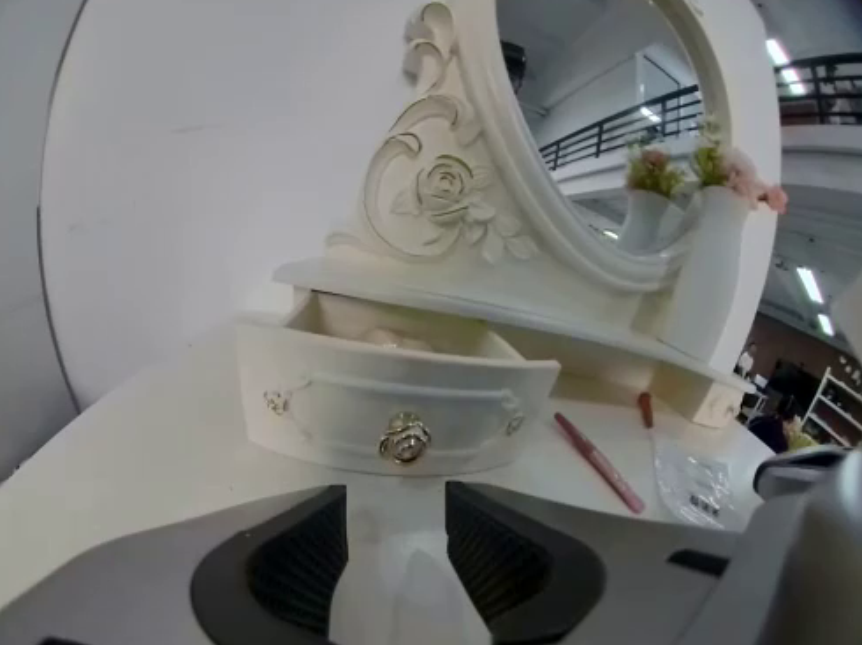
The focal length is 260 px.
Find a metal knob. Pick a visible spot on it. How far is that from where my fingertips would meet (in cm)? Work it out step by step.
Where the fingertips would meet: at (420, 485), depth ≈ 11.0 cm
Metal knob: at (407, 438), depth ≈ 12.7 cm
Forward = object depth − fingertip depth = 12.7 − 11.0 = 1.7 cm
Right of the fingertips ≈ -0.5 cm
Down from the fingertips ≈ -1.7 cm
Total distance = √(forward² + right² + down²) = √(1.7² + (-0.5)² + (-1.7)²) = 2.5 cm
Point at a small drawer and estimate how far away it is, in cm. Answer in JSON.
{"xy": [349, 399], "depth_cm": 12.1}
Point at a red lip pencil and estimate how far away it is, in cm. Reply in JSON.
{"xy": [595, 459], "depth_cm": 17.4}
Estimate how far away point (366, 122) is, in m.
0.224
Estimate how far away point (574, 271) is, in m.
0.293
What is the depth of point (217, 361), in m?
0.214
